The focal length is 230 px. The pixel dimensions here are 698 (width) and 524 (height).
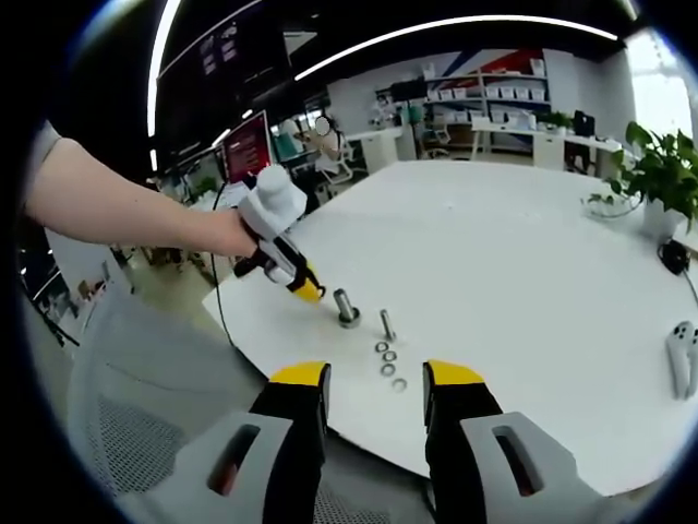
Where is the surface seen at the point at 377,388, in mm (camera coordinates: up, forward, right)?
(-160, 263, 14)

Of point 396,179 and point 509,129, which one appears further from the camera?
point 509,129

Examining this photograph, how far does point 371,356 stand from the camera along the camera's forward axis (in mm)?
306

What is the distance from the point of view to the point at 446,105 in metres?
4.12

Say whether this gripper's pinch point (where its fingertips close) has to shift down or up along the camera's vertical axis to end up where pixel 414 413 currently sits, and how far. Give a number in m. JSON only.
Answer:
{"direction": "down", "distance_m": 0.120}

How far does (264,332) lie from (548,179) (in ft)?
3.45

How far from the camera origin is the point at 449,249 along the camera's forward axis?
46.1 cm

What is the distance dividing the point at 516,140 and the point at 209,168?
22.259ft

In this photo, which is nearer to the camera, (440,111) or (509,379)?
(509,379)

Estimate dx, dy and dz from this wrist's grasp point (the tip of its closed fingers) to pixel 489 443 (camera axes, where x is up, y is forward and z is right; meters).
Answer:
(0.003, -0.084, 0.024)

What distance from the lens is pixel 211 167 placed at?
413.8 cm

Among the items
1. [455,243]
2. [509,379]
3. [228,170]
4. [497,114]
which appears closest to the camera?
[509,379]

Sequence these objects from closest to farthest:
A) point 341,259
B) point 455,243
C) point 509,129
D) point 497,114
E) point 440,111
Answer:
point 455,243
point 341,259
point 509,129
point 497,114
point 440,111

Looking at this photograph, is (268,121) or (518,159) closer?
(268,121)

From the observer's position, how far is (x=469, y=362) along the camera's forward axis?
0.26m

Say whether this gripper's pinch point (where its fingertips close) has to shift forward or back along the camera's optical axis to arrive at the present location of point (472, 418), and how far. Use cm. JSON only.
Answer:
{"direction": "back", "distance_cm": 7.0}

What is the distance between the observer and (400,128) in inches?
139.46

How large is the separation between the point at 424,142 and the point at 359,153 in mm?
1358

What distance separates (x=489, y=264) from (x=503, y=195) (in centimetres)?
36.2

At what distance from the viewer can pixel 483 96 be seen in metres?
3.48

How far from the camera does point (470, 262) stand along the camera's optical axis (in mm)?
413

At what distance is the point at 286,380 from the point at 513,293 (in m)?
0.37

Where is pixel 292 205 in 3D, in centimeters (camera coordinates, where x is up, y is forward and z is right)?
(6.7, 25.8, -8.8)

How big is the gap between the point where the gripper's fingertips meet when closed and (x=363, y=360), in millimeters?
194

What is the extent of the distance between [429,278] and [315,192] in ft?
8.47

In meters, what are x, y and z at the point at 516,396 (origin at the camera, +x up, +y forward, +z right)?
(-0.160, 0.197, 0.177)

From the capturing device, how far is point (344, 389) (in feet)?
0.89
